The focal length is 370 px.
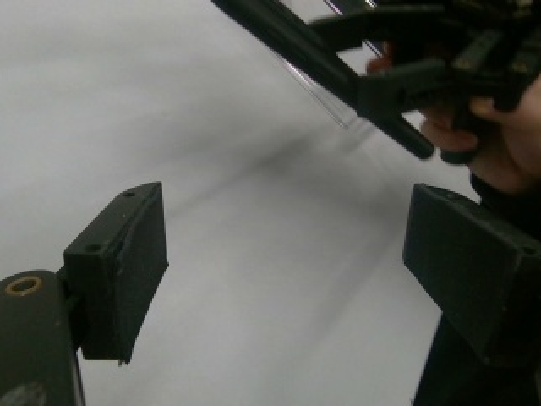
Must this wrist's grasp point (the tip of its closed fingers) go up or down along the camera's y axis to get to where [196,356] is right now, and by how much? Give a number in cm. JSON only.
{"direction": "down", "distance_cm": 7.3}

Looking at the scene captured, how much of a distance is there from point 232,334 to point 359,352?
9.2cm

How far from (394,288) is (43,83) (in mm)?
279

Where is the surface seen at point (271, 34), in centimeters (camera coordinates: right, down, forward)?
(0.0, -6.9, 15.1)

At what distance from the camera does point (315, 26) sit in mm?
235

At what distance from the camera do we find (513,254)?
0.07 metres

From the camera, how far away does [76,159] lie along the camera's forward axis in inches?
7.66

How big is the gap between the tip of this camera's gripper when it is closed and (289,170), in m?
0.18

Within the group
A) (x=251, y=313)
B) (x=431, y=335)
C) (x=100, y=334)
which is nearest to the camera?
(x=100, y=334)

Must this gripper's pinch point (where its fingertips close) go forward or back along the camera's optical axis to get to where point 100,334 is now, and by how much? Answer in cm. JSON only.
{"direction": "back", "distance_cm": 4.4}

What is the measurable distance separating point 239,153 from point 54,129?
0.12m

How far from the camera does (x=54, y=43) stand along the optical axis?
227 millimetres

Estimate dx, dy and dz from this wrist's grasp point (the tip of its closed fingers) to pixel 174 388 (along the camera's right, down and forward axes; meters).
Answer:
(-0.047, 0.083, 0.054)

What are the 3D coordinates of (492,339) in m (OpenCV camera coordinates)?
(0.043, 0.026, 0.073)

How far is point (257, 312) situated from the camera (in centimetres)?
21.1

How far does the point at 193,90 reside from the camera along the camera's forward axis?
277mm

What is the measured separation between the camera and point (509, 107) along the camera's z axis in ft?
0.59

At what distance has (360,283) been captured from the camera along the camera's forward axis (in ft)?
0.89

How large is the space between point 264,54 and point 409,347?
286mm

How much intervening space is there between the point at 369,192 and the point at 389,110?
15.8 cm

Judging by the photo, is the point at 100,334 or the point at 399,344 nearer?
the point at 100,334

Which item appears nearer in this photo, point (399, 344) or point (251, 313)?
point (251, 313)

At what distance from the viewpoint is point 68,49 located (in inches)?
9.08

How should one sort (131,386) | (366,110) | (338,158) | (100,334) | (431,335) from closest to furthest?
(100,334) < (131,386) < (366,110) < (431,335) < (338,158)

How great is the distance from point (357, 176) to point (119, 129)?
21.0cm

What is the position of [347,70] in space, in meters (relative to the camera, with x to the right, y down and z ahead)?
(0.036, -0.063, 0.177)
